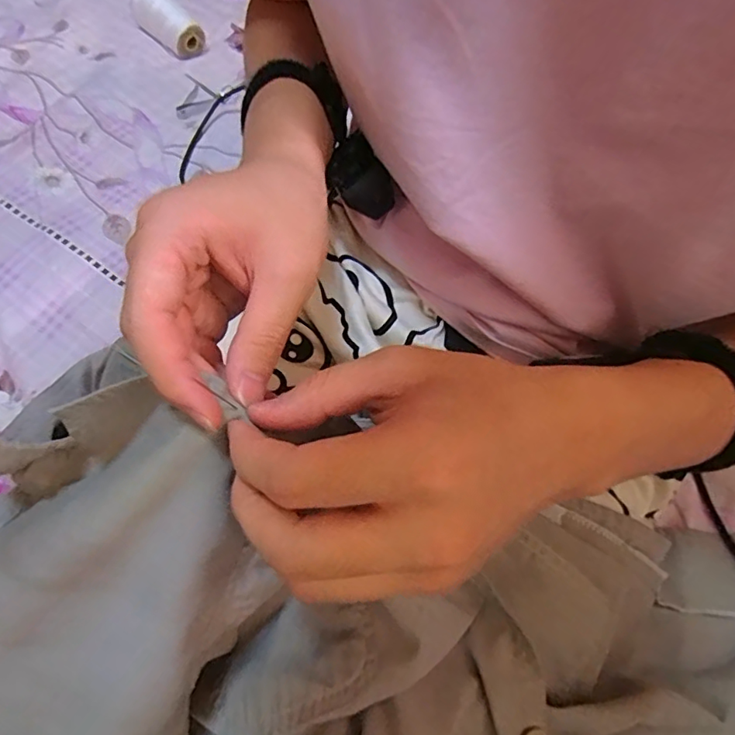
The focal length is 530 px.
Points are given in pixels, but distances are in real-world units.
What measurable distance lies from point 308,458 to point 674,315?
227 mm

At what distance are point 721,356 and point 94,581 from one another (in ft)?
0.98

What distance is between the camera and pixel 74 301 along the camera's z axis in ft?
1.58

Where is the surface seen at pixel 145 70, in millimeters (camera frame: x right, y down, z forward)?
(-299, -397, 679)

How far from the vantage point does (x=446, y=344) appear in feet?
1.20

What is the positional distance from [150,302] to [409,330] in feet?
0.71

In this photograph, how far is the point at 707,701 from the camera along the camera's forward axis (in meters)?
0.36

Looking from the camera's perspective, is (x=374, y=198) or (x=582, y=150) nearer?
(x=582, y=150)

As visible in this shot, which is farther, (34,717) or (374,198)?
(374,198)

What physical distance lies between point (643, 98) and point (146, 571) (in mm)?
275

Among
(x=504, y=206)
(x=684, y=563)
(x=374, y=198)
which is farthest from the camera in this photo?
(x=684, y=563)

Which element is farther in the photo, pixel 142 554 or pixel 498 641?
pixel 498 641

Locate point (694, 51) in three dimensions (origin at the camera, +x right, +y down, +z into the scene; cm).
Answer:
(11.5, -11.2, 20.0)

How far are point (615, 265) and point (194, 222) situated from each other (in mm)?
220

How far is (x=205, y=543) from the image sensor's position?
204mm

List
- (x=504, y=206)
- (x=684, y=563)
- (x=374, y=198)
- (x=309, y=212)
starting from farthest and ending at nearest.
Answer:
(x=684, y=563) > (x=374, y=198) > (x=504, y=206) > (x=309, y=212)

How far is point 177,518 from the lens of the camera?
199 mm

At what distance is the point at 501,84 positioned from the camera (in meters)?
0.25

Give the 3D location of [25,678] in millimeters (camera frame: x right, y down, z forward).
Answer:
(-159, 145, 228)

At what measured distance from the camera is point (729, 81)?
200 mm

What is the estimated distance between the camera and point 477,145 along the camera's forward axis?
27.4cm

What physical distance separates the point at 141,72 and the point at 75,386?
1.725ft

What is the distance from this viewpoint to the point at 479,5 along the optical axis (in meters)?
0.23
